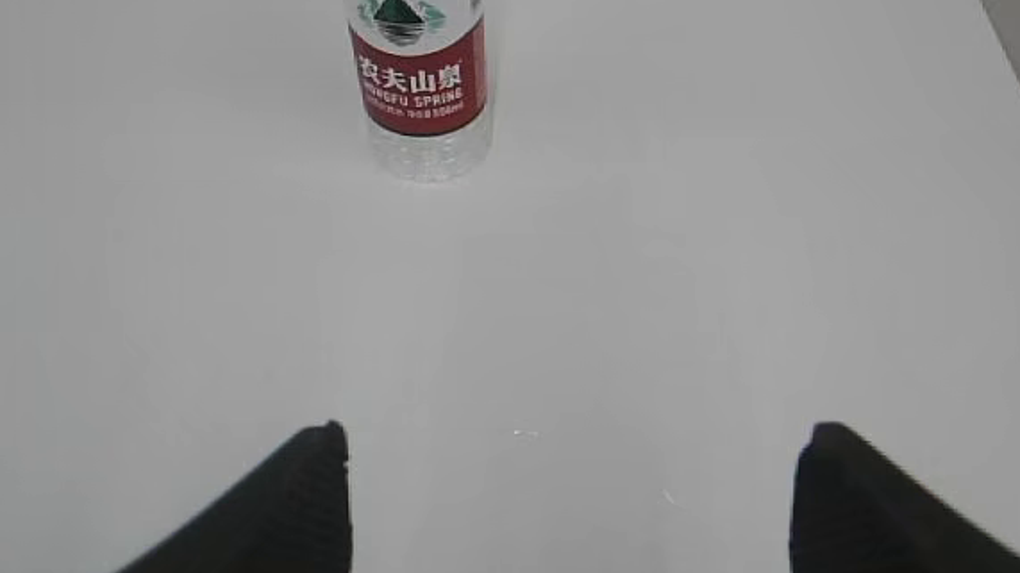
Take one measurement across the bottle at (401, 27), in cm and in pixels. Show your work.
True span: about 5.9 cm
Opposite edges: (350, 30), (482, 23)
Span in the image = sqrt((482 - 350)^2 + (30 - 23)^2) = 132 px
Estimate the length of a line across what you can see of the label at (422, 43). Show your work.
True span: about 6.0 cm
Opposite edges: (353, 48), (483, 39)
Span in the image = sqrt((483 - 353)^2 + (48 - 39)^2) = 130 px
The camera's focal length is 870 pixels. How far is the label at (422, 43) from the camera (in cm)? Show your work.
Depth = focal length * true span / span in the image = 870 * 6.0 / 130 = 40.2 cm
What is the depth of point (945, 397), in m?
0.385
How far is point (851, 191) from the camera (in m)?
0.463
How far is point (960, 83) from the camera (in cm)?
52.3
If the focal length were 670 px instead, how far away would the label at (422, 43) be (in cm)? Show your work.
Depth = focal length * true span / span in the image = 670 * 6.0 / 130 = 30.9 cm
